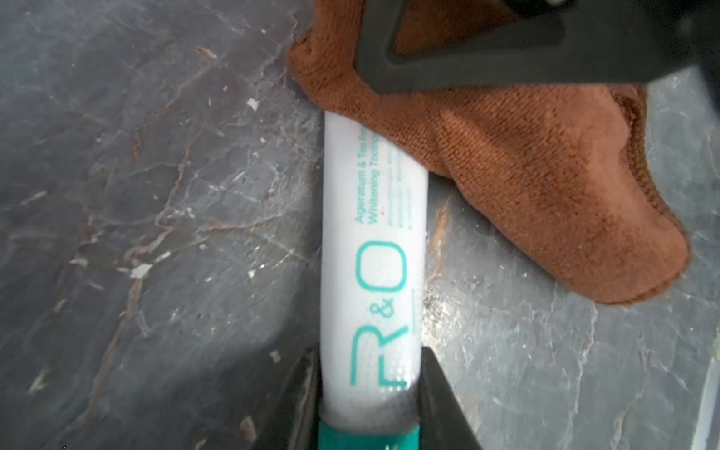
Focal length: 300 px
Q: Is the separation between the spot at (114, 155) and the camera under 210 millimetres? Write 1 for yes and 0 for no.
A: 1
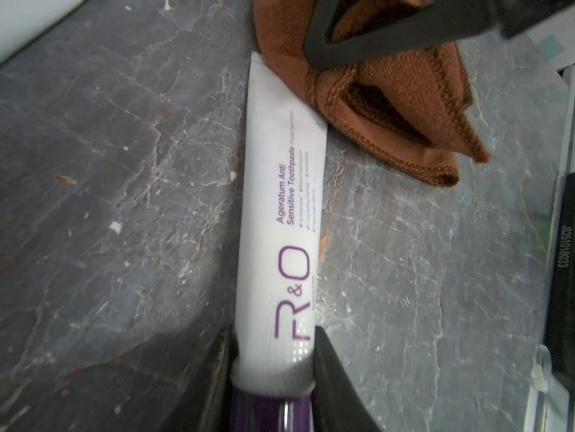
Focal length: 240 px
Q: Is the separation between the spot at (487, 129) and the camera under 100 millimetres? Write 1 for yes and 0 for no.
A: 0
